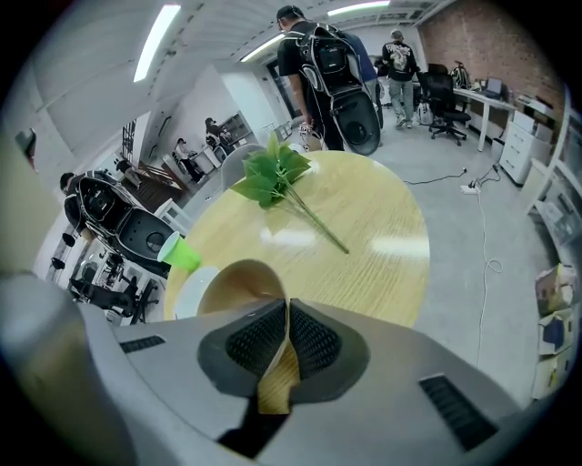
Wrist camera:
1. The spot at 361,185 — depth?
22.5 cm
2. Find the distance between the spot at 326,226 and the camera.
20.2 cm
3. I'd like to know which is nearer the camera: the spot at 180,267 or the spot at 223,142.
the spot at 180,267
